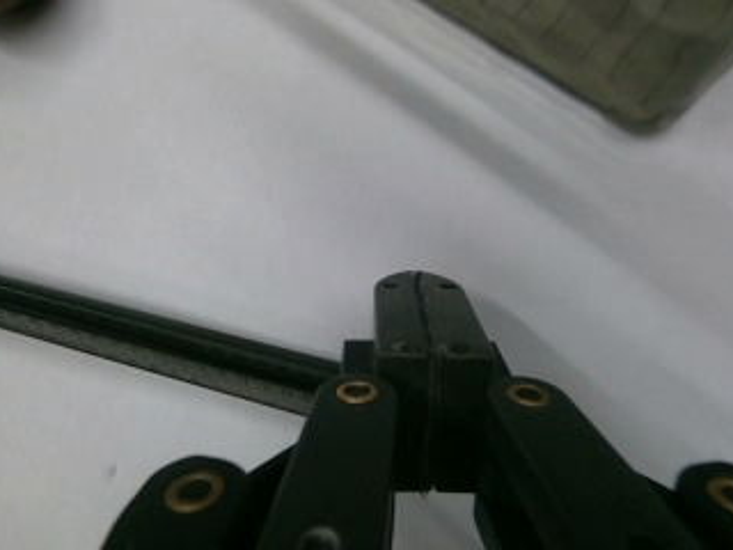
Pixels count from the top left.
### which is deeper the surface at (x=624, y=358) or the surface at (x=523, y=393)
The surface at (x=624, y=358)

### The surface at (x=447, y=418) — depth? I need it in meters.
0.074 meters

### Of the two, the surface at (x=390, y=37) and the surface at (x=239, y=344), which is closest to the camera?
The surface at (x=239, y=344)

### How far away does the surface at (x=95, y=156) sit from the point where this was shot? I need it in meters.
0.128 meters

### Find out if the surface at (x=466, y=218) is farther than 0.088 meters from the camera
Yep

